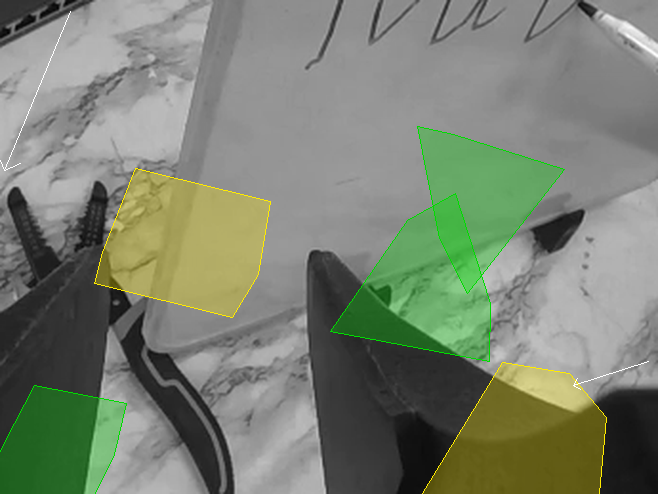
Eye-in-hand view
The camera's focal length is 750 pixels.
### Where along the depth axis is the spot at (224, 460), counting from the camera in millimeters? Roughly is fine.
Approx. 340 millimetres.

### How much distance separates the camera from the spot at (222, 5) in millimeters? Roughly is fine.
Approx. 165 millimetres.

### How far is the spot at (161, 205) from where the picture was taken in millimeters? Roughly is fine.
Approx. 366 millimetres.

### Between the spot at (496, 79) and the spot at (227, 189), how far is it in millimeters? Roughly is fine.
Approx. 101 millimetres.

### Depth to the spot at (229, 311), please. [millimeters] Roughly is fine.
Approx. 326 millimetres.

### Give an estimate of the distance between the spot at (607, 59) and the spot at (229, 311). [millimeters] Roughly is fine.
Approx. 182 millimetres.

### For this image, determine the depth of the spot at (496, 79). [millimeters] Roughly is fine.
Approx. 258 millimetres.

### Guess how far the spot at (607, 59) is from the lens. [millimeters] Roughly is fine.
Approx. 290 millimetres.

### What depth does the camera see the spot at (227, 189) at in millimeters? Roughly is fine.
Approx. 232 millimetres.

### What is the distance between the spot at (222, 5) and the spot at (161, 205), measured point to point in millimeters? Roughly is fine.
Approx. 213 millimetres.

